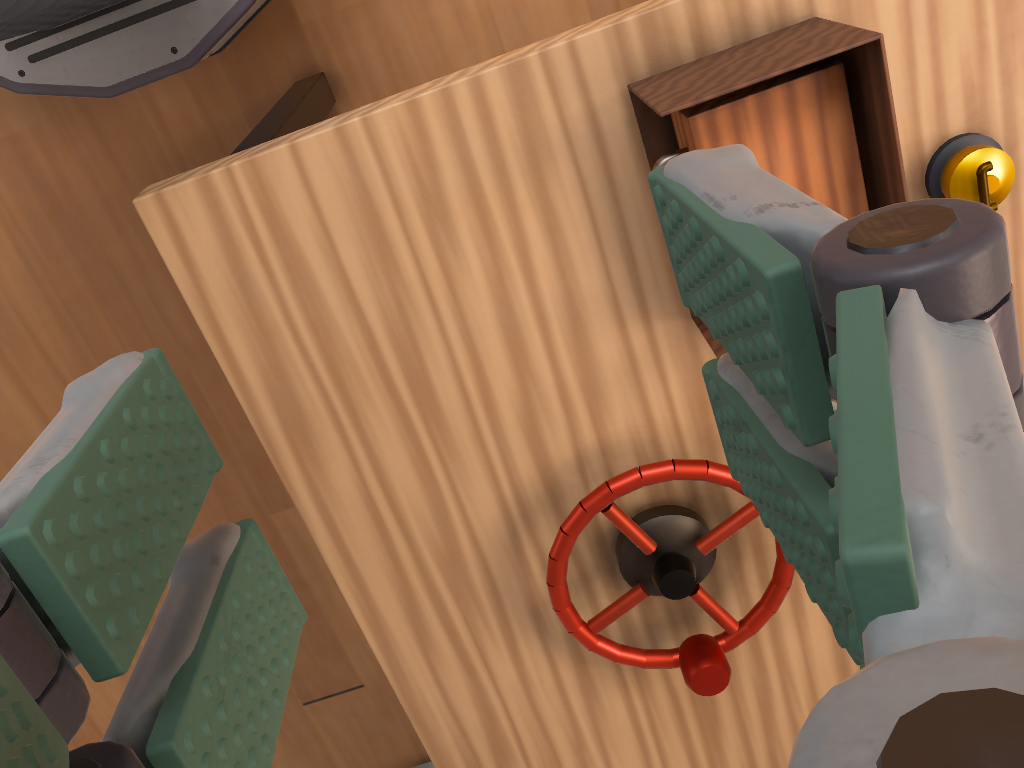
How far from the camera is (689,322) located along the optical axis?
2.888 feet

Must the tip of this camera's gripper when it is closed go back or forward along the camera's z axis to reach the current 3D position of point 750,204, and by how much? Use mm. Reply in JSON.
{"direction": "back", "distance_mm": 27}

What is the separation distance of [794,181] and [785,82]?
0.07 m

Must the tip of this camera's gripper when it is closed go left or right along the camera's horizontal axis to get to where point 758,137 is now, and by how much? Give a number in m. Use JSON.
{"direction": "right", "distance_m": 0.192}

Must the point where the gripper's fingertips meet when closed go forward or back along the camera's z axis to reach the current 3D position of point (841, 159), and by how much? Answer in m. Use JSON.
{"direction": "forward", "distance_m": 0.604}

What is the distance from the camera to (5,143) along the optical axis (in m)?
1.50

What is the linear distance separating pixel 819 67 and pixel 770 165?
0.08m

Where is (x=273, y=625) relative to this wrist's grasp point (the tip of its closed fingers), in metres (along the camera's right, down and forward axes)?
(-0.029, 0.025, 0.012)

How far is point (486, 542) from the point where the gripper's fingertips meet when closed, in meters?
0.86

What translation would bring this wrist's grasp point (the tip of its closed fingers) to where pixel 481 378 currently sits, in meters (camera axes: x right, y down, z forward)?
(-0.022, -0.015, 0.762)

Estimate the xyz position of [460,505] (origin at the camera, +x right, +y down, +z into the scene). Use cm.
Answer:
(-5.1, 12.1, 94.9)

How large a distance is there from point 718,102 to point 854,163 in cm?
11.7

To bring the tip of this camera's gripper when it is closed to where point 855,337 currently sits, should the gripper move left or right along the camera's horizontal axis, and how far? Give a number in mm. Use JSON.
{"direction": "right", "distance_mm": 32}

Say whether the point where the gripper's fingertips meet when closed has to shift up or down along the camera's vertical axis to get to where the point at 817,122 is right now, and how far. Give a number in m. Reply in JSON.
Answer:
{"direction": "up", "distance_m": 0.207}

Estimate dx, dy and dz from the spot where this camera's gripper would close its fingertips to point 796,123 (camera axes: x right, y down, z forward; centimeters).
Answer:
(22.0, -20.6, 59.0)

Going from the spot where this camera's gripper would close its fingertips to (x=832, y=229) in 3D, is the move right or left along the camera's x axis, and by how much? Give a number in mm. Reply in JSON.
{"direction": "right", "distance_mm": 36}

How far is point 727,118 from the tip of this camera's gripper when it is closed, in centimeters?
64.3

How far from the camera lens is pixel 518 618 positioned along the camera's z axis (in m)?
1.02

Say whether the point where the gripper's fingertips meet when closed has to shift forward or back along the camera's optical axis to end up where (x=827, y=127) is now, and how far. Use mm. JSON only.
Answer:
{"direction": "forward", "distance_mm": 593}

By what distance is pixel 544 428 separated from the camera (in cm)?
91.8
